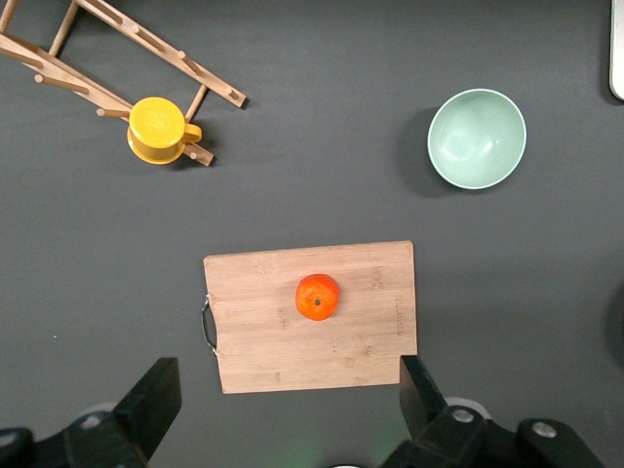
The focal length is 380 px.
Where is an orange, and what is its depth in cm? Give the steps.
Pixel: (318, 295)
Endpoints: (317, 274), (317, 320)
Span in pixels = 320 − 274 = 46 px
Actual span ≈ 6.7 cm
Depth = focal length × actual span / span in pixels = 380 × 6.7 / 46 = 55.3 cm
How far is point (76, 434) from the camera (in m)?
0.100
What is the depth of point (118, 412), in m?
0.115
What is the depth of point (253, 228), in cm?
60.1
